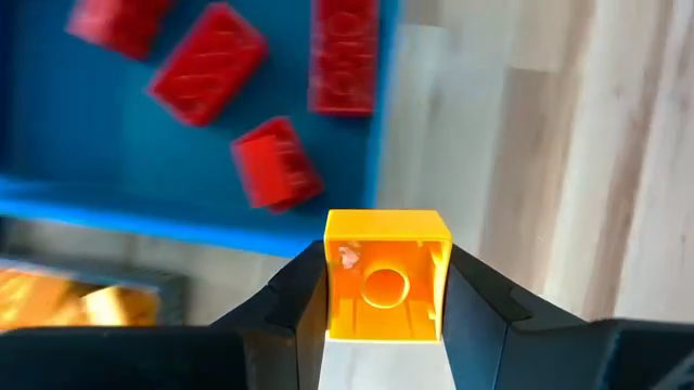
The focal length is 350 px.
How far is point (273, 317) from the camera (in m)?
0.062
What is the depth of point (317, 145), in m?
0.222
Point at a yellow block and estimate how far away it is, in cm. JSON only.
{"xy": [386, 244], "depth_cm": 9.0}
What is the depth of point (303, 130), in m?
0.222
